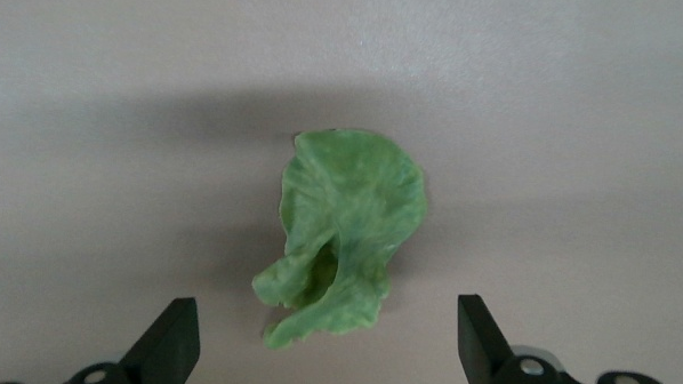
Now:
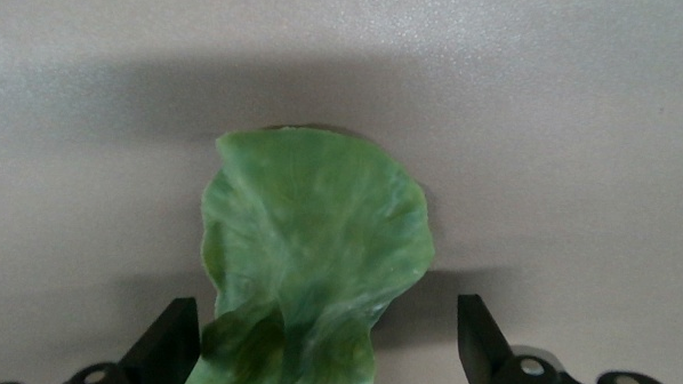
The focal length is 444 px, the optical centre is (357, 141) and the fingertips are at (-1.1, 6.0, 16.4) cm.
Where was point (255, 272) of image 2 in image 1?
[314, 220]
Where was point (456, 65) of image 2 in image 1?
[443, 95]
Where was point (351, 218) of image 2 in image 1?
[378, 183]
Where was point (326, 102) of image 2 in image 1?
[363, 115]
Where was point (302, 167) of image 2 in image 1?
[349, 153]
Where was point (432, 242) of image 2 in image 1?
[426, 202]
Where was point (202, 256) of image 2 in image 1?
[280, 212]
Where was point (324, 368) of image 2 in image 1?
[360, 276]
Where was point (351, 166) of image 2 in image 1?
[378, 153]
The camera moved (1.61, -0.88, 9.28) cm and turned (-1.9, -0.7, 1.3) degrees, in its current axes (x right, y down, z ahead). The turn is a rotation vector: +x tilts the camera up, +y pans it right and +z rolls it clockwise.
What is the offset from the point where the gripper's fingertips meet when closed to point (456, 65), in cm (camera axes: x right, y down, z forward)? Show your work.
Same point in image 1: (443, 95)
Lens distortion: small
With the camera's turn undone = (443, 95) rotated by (1.9, 0.7, -1.3) degrees = (448, 78)
Parallax in y = 78 − 65 = 13 px
Pixels from centre = 78 − 141 = -63 px
Depth = (focal length × move down − pixels from centre × move ahead) ÷ parallax = (444 × (-0.88) − (-63) × 9.28) ÷ 13 = (-390.72 − (-584.64)) ÷ 13 = 193.92 ÷ 13 = 14.9 cm
Right of the camera = (x − centre x) × depth ÷ focal length = (456 − 357) × 14.9 ÷ 444 = 3.3 cm
Down from the camera = (y − centre y) × depth ÷ focal length = (65 − 141) × 14.9 ÷ 444 = -2.6 cm
From the fingertips = (right, down, depth) − fingertips = (3.3, -2.6, 14.9) − (-1.1, 6.0, 16.4) = (4.4, -8.6, -1.5) cm
Is that point where the fingertips would close? no
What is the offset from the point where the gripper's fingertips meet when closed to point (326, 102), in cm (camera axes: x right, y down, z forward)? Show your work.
Same point in image 1: (363, 115)
Lens distortion: small
With the camera's turn undone = (363, 115) rotated by (1.9, 0.7, -1.3) degrees = (368, 100)
Parallax in x = 368 − 326 = 42 px
Pixels from centre = 368 − 357 = 11 px
Depth = (focal length × move right − pixels from centre × move ahead) ÷ parallax = (444 × 1.61 − 11 × 9.28) ÷ 42 = (714.84 − 102.08) ÷ 42 = 612.76 ÷ 42 = 14.6 cm
Right of the camera = (x − centre x) × depth ÷ focal length = (326 − 357) × 14.6 ÷ 444 = -1.0 cm
Down from the camera = (y − centre y) × depth ÷ focal length = (102 − 141) × 14.6 ÷ 444 = -1.3 cm
From the fingertips = (right, down, depth) − fingertips = (-1.0, -1.3, 14.6) − (-1.1, 6.0, 16.4) = (0.1, -7.3, -1.8) cm
Is that point where the fingertips would close? no
